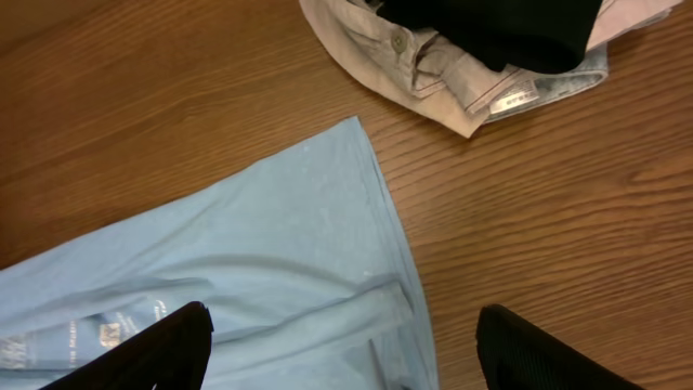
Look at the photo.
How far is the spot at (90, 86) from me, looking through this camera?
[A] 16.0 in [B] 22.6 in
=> A
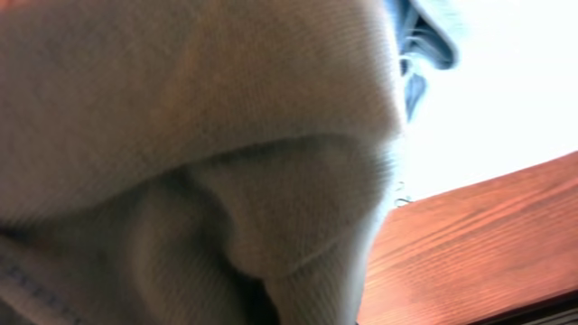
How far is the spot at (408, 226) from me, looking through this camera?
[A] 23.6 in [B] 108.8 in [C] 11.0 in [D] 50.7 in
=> C
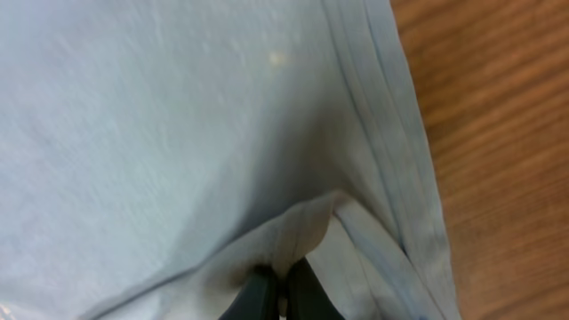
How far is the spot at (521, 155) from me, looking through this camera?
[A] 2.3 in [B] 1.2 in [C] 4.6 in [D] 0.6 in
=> C
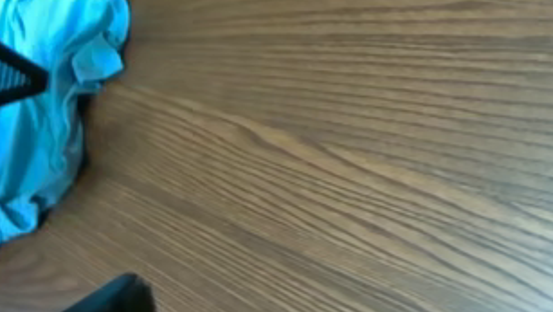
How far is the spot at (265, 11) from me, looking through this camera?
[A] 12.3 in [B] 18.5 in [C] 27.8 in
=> B
